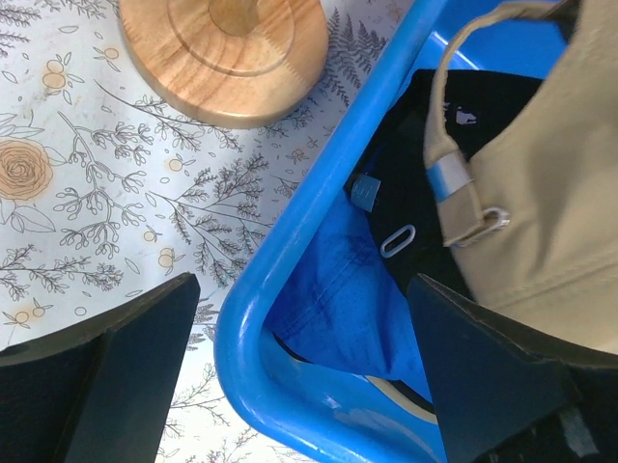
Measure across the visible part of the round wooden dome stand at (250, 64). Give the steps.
Actual size ≈ 13.9 cm
Edge pixels: (135, 64), (323, 64)
Size in pixels = 323 - 135 = 188 px
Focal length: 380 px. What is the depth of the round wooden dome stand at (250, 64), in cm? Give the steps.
Depth = focal length × actual size / size in pixels = 380 × 13.9 / 188 = 28.1 cm
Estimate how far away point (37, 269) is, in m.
0.23
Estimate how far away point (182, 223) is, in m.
0.27
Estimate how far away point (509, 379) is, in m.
0.07
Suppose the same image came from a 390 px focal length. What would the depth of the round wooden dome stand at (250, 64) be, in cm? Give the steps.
Depth = focal length × actual size / size in pixels = 390 × 13.9 / 188 = 28.8 cm
